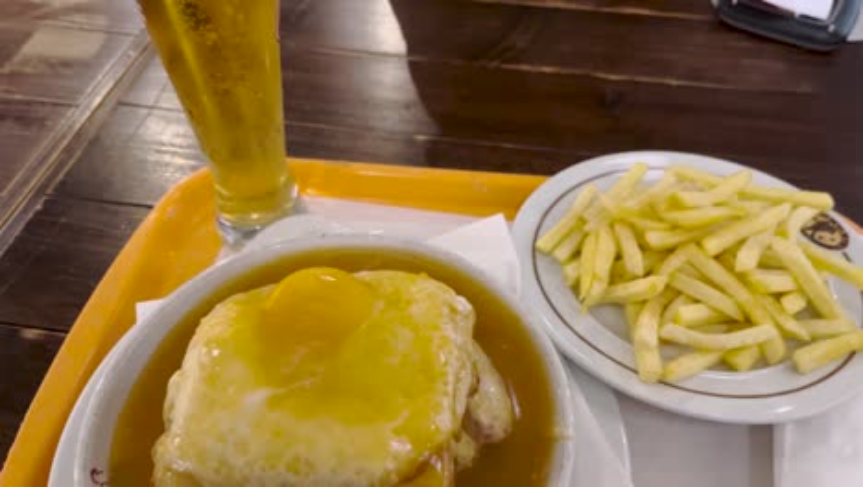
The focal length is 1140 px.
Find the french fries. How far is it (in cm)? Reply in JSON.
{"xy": [718, 338], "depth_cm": 61.3}
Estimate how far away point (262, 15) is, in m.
0.634
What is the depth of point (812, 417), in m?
0.599
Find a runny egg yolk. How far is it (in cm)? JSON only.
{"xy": [308, 323], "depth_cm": 50.5}
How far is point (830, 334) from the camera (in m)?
0.627
